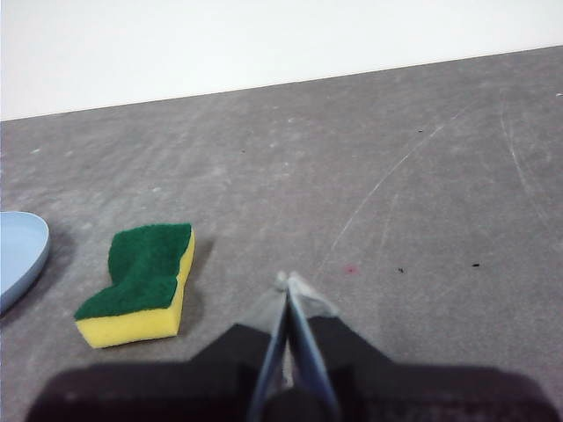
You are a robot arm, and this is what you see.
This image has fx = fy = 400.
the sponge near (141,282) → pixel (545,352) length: 25.8 cm
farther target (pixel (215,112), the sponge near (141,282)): pixel (215,112)
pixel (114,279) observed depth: 30.2 cm
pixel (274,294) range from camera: 11.4 cm
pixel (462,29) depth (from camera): 67.5 cm
